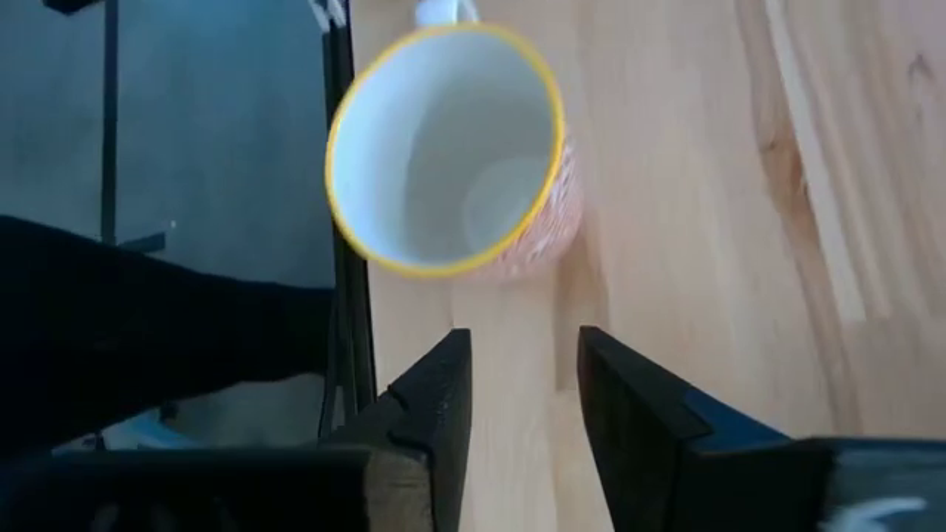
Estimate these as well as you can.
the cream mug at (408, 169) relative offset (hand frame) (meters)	0.04 to the left, 0.03 up, 0.09 forward
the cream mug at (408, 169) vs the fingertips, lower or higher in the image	higher
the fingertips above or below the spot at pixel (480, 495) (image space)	above
